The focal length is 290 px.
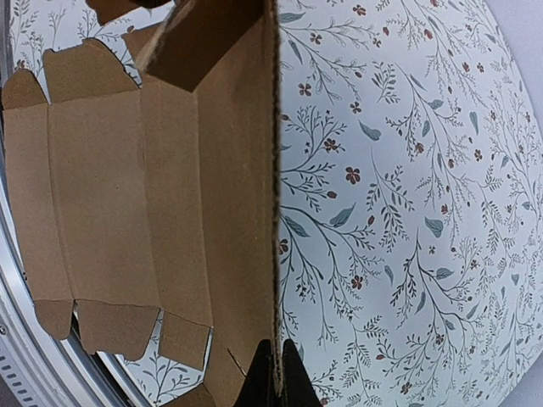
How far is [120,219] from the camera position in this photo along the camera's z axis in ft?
0.681

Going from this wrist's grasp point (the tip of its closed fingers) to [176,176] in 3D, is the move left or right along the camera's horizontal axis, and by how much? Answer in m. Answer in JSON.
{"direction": "left", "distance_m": 0.068}

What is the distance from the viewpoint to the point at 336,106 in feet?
0.873

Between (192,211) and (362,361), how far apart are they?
0.241 meters

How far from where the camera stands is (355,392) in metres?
0.272

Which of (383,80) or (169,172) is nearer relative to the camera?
(169,172)

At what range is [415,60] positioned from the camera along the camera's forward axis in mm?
290

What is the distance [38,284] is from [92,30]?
0.248 m

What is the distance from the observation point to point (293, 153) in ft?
0.841

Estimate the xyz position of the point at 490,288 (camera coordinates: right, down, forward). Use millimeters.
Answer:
(311, 124, 320)

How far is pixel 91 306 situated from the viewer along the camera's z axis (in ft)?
0.689

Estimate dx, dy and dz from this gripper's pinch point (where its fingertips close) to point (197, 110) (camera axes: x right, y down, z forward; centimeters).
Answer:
(-5.0, -11.1, 8.2)

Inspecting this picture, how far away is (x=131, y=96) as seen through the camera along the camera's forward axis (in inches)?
7.42

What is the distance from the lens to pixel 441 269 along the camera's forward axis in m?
0.296

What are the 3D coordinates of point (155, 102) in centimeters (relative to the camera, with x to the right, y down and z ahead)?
(-8.4, -7.1, 18.7)

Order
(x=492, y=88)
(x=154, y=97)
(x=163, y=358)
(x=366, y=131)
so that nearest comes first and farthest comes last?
(x=154, y=97) → (x=163, y=358) → (x=366, y=131) → (x=492, y=88)

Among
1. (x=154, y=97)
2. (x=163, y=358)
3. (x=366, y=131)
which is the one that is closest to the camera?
(x=154, y=97)

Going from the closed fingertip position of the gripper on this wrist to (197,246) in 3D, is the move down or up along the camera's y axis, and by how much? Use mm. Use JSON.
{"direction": "up", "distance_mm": 22}

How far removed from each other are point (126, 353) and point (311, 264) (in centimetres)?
18.2

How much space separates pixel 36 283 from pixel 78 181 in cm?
10.7

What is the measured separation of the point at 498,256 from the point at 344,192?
0.907 feet

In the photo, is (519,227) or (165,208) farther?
(519,227)

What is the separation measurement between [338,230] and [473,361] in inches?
12.84

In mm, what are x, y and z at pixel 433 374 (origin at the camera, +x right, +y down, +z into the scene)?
(216, 231, 299)

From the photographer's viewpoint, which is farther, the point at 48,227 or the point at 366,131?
the point at 366,131

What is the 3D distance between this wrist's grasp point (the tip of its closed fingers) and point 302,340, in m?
0.186

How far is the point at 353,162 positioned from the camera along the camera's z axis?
0.269m
